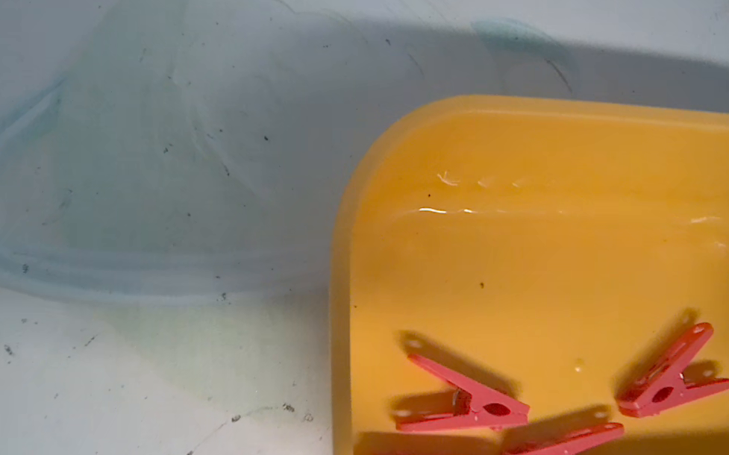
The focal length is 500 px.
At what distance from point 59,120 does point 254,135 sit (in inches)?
2.86

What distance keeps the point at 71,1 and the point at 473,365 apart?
0.693 feet

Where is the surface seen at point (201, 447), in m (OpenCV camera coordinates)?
(-0.064, 0.082, 0.187)

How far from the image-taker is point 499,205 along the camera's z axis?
0.749ft

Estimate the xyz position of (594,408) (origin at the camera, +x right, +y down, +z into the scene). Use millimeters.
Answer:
(106, 79, 222)

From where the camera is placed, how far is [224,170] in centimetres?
21.1

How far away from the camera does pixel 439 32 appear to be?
0.24 metres

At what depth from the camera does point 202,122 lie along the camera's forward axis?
0.21 m

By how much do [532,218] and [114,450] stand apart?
0.646ft

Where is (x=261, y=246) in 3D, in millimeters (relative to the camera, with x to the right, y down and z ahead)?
(-42, 9, 207)

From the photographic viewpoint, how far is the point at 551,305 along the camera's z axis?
0.23 m

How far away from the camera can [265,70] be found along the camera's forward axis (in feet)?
0.73

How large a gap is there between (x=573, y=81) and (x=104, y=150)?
0.692 feet

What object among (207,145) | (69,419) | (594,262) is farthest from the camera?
(594,262)

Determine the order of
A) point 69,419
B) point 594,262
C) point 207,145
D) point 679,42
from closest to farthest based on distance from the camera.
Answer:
point 69,419 → point 207,145 → point 594,262 → point 679,42

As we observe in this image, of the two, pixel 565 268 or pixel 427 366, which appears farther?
pixel 565 268

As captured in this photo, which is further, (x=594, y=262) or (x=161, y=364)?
(x=594, y=262)

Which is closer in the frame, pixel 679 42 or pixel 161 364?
pixel 161 364

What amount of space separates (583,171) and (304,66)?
12.3 centimetres

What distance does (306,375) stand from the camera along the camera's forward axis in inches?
7.90

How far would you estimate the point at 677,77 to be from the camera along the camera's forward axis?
0.27 meters

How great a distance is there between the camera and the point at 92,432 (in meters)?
0.18

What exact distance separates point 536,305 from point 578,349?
0.03m
